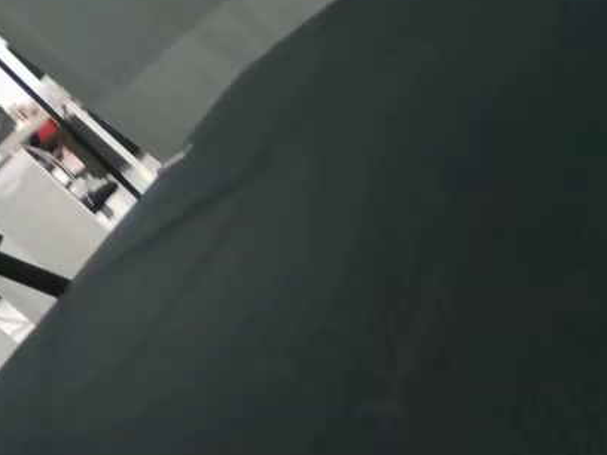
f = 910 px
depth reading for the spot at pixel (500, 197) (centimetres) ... 31.4
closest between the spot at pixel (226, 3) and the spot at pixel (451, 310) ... spot at pixel (451, 310)
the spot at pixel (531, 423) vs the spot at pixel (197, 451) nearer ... spot at pixel (531, 423)
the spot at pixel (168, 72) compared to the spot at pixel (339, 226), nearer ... spot at pixel (339, 226)
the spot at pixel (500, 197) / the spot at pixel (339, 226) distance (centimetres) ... 10.2
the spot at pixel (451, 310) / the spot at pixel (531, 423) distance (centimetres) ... 6.9
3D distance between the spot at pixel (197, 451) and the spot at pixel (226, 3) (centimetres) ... 164.9
